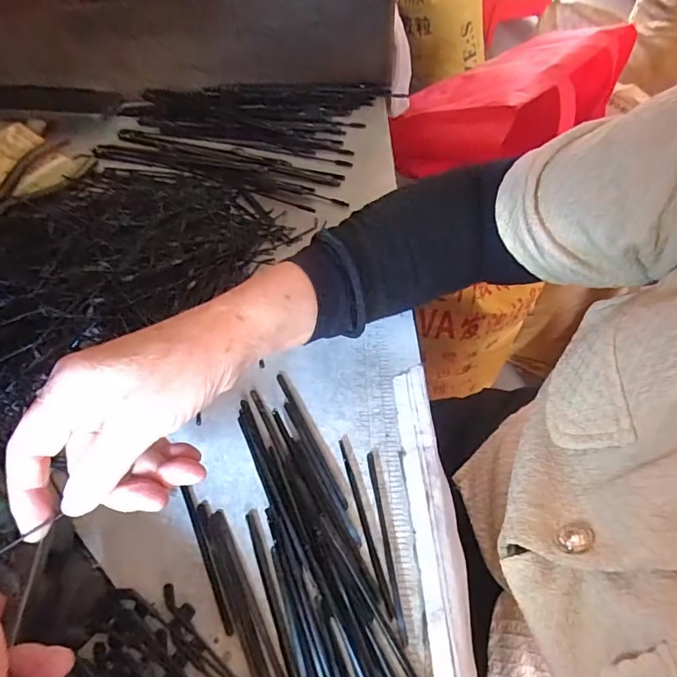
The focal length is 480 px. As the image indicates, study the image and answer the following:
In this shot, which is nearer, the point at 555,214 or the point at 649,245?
the point at 649,245

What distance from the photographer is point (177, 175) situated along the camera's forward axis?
0.447 metres

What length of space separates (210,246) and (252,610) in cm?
25.6

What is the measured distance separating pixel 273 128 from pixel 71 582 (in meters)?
0.411

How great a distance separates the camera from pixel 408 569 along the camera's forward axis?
259 millimetres

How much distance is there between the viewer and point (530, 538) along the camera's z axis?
239mm

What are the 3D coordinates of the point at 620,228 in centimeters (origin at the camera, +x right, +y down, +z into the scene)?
(14.2, -5.5, 23.9)

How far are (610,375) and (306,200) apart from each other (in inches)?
11.16

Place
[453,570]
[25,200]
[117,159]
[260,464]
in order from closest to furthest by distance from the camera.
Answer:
1. [453,570]
2. [260,464]
3. [25,200]
4. [117,159]

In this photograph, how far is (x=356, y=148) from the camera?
0.465 m

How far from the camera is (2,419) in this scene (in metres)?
0.300

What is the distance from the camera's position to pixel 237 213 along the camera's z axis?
417mm

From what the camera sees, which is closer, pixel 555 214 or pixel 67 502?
pixel 67 502

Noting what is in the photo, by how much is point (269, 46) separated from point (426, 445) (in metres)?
0.457

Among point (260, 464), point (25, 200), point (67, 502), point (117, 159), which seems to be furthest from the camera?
point (117, 159)

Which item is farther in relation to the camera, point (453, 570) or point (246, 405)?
point (246, 405)

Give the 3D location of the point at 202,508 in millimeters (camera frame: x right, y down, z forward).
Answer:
(-80, 100, 282)

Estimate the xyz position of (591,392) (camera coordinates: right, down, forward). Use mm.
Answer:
(128, 27, 240)

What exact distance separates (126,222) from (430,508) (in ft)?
1.030

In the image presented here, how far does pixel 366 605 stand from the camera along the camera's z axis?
0.247 metres

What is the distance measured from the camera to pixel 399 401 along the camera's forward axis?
315mm

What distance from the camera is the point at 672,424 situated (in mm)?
205

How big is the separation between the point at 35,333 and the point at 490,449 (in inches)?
14.07
